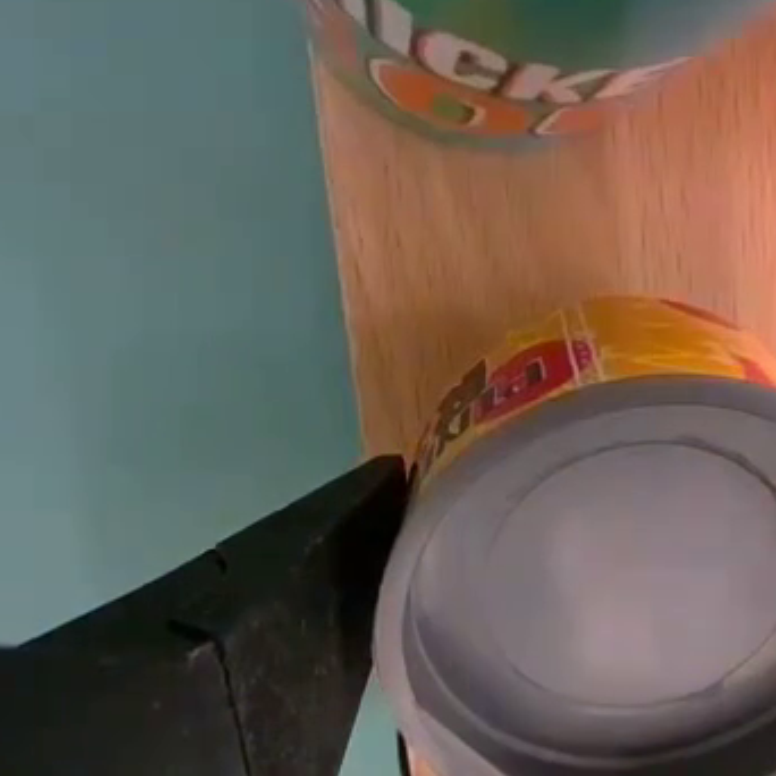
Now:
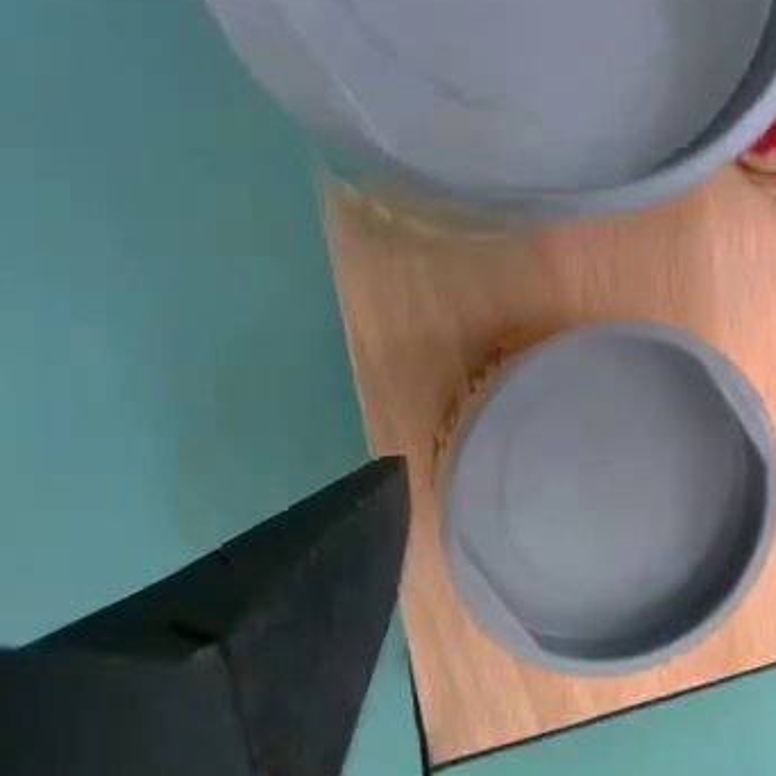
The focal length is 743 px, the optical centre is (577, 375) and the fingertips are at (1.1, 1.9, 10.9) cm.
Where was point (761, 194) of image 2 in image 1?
out of view
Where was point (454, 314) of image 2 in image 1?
[483, 250]
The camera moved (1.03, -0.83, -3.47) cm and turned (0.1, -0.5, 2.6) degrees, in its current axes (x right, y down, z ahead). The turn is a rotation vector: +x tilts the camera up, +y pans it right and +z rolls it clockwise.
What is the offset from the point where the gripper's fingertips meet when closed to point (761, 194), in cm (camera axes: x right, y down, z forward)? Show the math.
Match in image 1: out of view, so can't triangulate
Depth by eye ~ 17.1 cm
Right of the camera = (x - centre x) * depth / focal length = (761 - 577) * 17.1 / 743 = 4.2 cm
Down from the camera = (y - centre y) * depth / focal length = (194 - 375) * 17.1 / 743 = -4.2 cm
From the fingertips = (right, down, depth) - fingertips = (4.2, -4.2, 17.1) - (1.1, 1.9, 10.9) = (3.1, -6.1, 6.2) cm
Would the fingertips close on that exact spot? no
